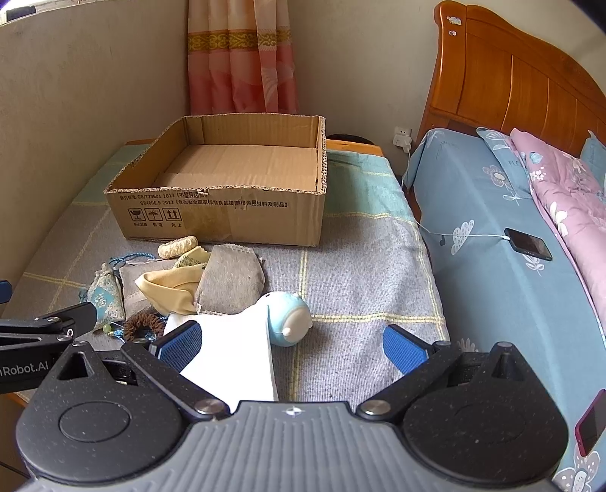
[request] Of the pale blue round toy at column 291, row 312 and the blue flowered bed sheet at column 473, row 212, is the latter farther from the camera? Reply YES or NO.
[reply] YES
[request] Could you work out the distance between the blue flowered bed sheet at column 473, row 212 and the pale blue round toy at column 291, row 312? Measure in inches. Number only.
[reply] 27.2
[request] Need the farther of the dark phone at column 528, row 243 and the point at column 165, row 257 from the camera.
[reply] dark phone at column 528, row 243
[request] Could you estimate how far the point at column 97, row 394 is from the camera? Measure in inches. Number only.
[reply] 2.0
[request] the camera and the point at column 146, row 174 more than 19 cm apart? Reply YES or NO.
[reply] YES
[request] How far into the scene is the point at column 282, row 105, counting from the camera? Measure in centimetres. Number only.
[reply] 93.3
